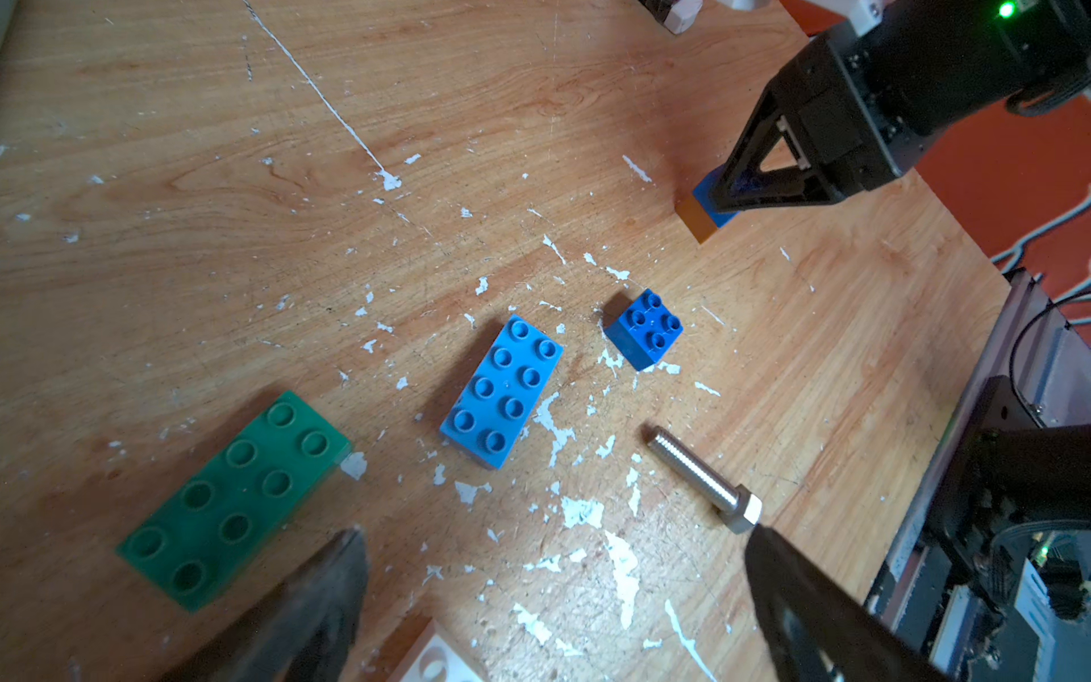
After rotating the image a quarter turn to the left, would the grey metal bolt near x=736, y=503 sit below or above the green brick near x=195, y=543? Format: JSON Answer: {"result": "above"}
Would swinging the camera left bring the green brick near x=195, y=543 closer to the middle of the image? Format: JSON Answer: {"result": "yes"}
